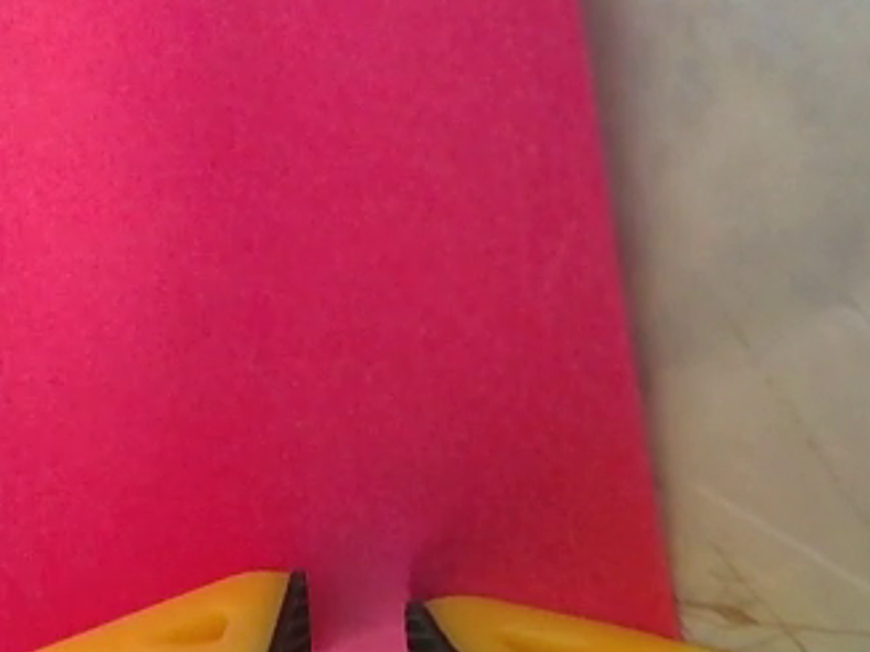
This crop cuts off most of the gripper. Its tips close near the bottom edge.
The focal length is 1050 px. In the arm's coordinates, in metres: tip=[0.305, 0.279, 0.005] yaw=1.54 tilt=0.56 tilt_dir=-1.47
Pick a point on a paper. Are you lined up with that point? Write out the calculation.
Paper: pixel (30, 267)
Spot straight below the gripper: (379, 624)
Offset right in the image ≈ -0.029 m
Offset up in the image ≈ 0.031 m
Image right, in the arm's axes = (cos(yaw), sin(yaw)) = (cos(1.54), sin(1.54)) = (0.031, 1.000)
Image up, in the arm's axes = (-sin(yaw), cos(yaw)) = (-1.000, 0.031)
Move = offset right × image right + offset up × image up = -0.029 × (0.031, 1.000) + 0.031 × (-1.000, 0.031) = (-0.032, -0.028) m
Target = tip + move = (0.305, 0.279) + (-0.032, -0.028) = (0.273, 0.251) m
Distance to move = √((-0.032)² + (-0.028)²) = 0.043 m
Lined up (within 0.02 m)? 0.043 ≥ 0.02, so no
